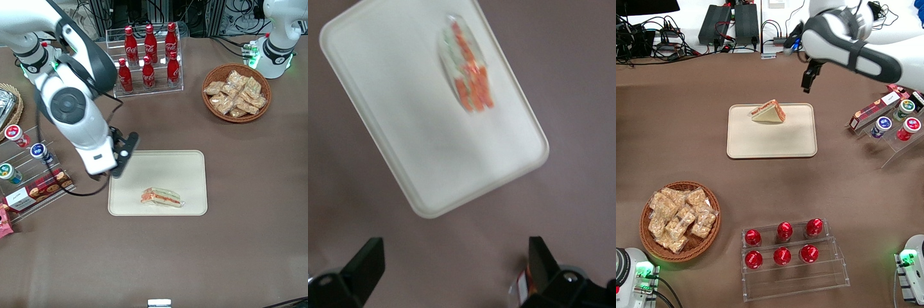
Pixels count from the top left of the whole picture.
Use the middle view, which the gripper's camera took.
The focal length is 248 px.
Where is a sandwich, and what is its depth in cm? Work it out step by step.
Pixel: (466, 70)
Edges: (447, 16), (481, 111)
Size in the image = √((481 − 447)² + (111 − 16)²) = 101 px
Actual size ≈ 16.8 cm
Distance from the camera = focal length × actual size ÷ size in the image = 248 × 16.8 ÷ 101 = 41.3 cm
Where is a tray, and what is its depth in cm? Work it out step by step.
Pixel: (408, 122)
Edges: (366, 127), (505, 56)
Size in the image = √((505 − 366)² + (127 − 56)²) = 156 px
Actual size ≈ 27.3 cm
Distance from the camera = focal length × actual size ÷ size in the image = 248 × 27.3 ÷ 156 = 43.4 cm
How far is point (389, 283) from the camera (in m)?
0.482
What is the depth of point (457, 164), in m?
0.441
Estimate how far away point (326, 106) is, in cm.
44.3
